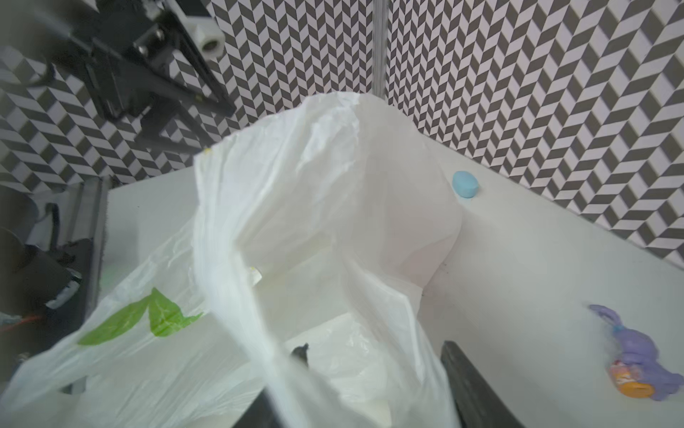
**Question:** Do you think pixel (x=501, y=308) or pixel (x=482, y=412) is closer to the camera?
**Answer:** pixel (x=482, y=412)

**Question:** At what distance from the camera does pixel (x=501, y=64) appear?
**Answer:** 0.468 m

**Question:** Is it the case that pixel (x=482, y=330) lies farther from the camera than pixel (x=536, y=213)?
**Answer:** no

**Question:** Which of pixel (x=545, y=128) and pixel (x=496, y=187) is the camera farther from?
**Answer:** pixel (x=496, y=187)

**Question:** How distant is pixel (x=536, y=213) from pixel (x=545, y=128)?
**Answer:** 0.147 m

